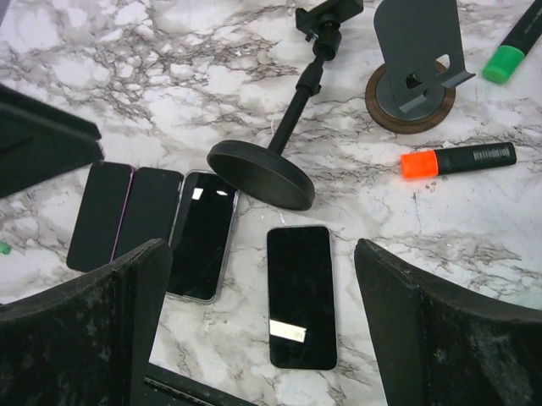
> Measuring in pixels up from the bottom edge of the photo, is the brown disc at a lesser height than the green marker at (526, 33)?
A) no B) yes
B
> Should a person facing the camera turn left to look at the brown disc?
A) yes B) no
A
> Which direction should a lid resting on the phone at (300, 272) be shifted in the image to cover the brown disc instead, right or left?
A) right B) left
A
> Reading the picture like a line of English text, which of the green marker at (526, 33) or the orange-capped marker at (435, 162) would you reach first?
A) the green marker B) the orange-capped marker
B
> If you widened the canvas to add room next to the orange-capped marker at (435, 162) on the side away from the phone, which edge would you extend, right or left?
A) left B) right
B
